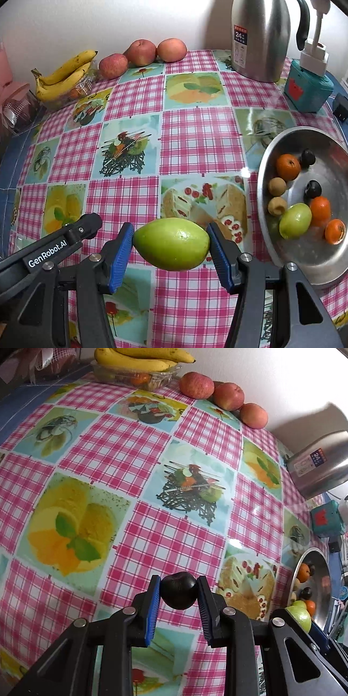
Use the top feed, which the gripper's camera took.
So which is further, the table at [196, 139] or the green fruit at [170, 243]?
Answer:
The farther one is the table.
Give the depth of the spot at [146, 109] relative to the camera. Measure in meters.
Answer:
Looks like 0.287m.
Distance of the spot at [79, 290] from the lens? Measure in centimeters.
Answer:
Estimated at 4.3cm.
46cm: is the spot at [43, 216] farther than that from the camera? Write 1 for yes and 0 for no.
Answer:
0
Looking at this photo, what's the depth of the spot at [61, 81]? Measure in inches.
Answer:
Roughly 13.1in.
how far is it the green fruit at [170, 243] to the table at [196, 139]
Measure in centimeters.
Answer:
I get 18.4cm.
